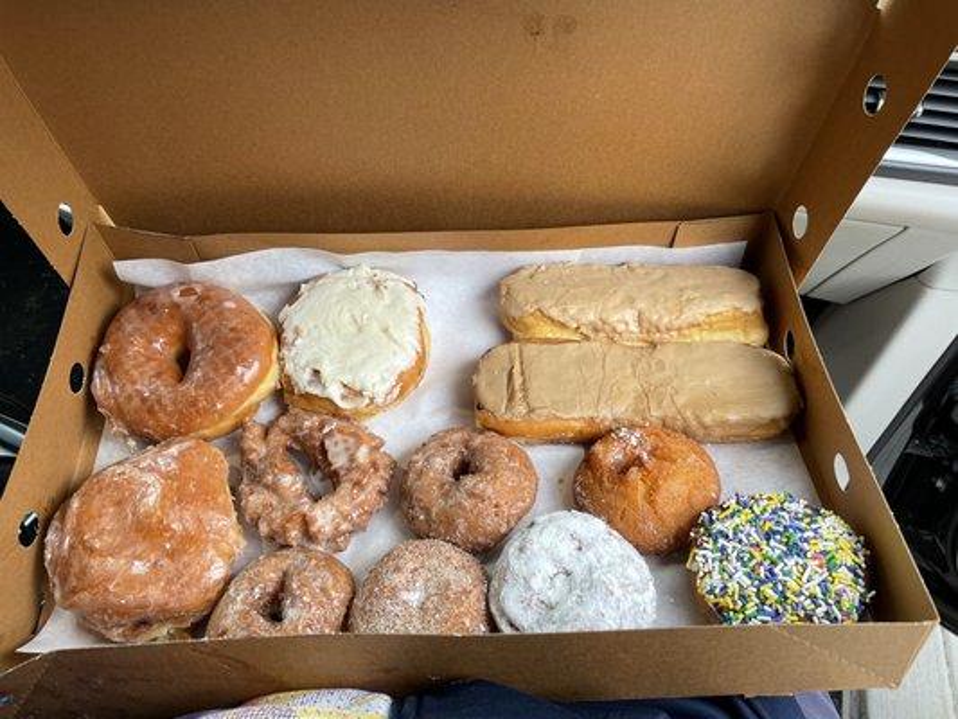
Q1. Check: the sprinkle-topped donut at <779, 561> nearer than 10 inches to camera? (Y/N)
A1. N.

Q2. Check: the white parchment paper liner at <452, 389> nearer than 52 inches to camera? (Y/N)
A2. Y.

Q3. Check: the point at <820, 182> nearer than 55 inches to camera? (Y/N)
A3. Y.

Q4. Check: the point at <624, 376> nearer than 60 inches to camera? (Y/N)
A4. Y.

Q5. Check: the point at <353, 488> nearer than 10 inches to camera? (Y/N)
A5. N.

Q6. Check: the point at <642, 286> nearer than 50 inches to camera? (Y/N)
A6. Y.

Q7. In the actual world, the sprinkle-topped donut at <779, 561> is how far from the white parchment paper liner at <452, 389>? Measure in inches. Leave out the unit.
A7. 7.6

